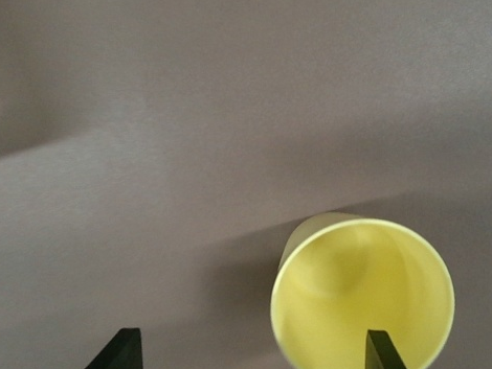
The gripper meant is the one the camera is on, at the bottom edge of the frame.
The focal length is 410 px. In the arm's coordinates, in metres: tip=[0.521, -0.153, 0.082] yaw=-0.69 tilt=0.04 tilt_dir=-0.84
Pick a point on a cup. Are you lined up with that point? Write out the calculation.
Cup: at (359, 298)
Going straight down, the gripper lands at: (256, 291)
Error right in the image ≈ 0.061 m
Error up in the image ≈ -0.002 m
Image right, in the arm's axes = (cos(yaw), sin(yaw)) = (cos(-0.69), sin(-0.69)) = (0.771, -0.637)
Image up, in the arm's axes = (-sin(yaw), cos(yaw)) = (0.637, 0.771)
Move = error right × image right + error up × image up = 0.061 × (0.771, -0.637) + (-0.002) × (0.637, 0.771) = (0.046, -0.040) m
New position = tip + move = (0.521, -0.153) + (0.046, -0.040) = (0.567, -0.193) m
Length of the move = √(0.046² + (-0.040)²) = 0.061 m
Lined up (within 0.02 m)? 0.061 ≥ 0.02, so no
